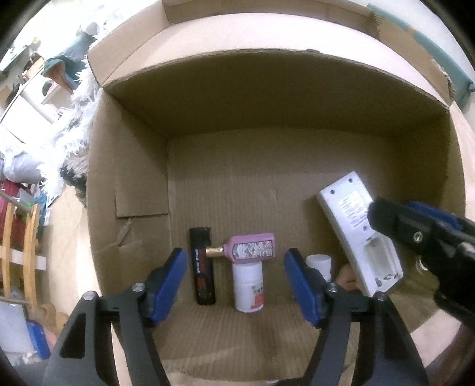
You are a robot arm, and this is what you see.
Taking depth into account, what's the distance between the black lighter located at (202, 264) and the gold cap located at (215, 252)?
roughly 1.9 cm
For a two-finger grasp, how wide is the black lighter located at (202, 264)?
roughly 2.1 cm
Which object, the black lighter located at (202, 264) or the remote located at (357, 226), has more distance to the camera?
the black lighter
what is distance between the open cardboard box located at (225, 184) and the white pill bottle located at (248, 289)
roughly 9.8 cm
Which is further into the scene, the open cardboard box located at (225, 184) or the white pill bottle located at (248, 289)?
the open cardboard box
